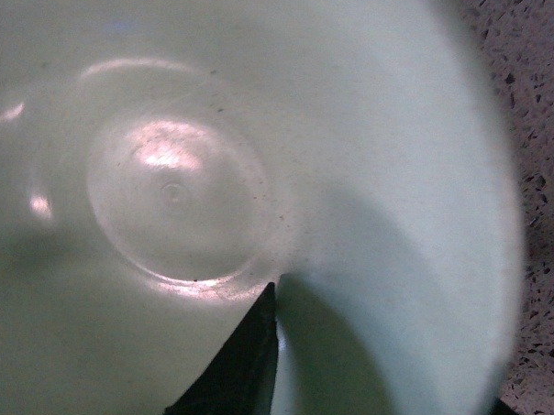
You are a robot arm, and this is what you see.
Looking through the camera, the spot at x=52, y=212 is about 11 centimeters away.
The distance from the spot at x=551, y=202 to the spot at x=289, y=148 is 8 centimeters.
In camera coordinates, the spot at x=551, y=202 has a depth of 10 centimeters.
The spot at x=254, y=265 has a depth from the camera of 11 centimeters.
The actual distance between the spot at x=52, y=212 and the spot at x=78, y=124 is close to 3 centimeters.
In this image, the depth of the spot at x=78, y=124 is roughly 11 centimeters.
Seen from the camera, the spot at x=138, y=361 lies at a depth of 12 centimeters.
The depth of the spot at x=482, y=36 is 10 centimeters.
